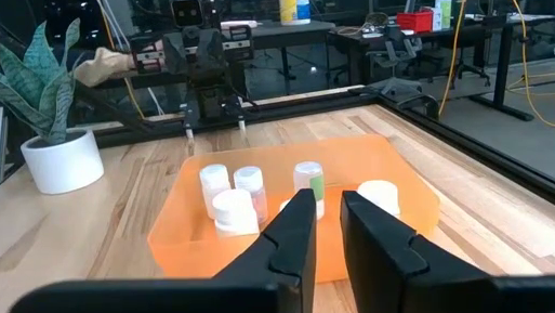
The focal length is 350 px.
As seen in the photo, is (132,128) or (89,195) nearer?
(89,195)

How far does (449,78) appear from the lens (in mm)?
3293

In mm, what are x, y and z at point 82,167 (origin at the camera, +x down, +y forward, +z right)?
(16, 552, -296)

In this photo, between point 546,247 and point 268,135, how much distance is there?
0.47 m

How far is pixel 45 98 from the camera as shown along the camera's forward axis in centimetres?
50.7

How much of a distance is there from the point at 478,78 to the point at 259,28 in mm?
3210

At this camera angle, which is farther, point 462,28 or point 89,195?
point 462,28

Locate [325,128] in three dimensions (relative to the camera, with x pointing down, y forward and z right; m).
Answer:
(-0.056, 0.683, 0.094)

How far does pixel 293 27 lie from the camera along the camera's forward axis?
1.28 m

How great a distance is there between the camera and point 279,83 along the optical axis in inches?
140.98

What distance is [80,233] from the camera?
0.45 meters

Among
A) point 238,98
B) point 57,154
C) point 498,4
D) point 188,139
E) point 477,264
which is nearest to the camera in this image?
point 477,264

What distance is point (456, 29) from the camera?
251.7cm

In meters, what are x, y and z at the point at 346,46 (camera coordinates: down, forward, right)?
(-0.917, 2.846, 0.578)

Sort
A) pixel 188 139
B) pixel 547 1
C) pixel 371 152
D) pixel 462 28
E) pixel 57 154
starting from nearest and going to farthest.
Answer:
pixel 371 152 → pixel 57 154 → pixel 188 139 → pixel 462 28 → pixel 547 1

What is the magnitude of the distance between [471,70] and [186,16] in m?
3.69

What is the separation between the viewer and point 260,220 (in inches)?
15.77

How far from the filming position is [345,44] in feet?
9.31

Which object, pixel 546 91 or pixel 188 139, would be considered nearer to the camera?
pixel 188 139

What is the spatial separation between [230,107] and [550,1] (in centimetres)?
477.3

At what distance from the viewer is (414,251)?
0.215ft

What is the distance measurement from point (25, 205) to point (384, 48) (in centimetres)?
269.0

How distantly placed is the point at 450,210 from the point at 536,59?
5.08 m
